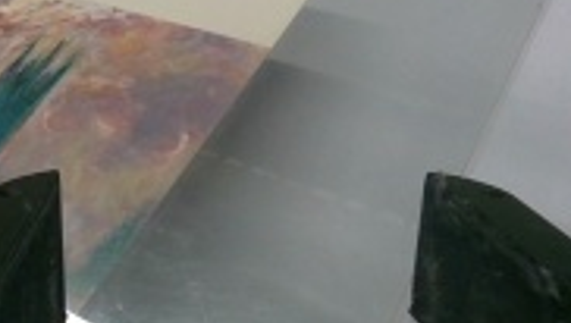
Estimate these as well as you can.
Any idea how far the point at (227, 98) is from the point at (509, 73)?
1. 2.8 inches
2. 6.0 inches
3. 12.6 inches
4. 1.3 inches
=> 1
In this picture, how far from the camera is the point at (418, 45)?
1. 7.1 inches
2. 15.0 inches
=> 1
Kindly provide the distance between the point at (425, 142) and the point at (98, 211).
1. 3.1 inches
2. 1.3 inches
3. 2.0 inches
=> 1
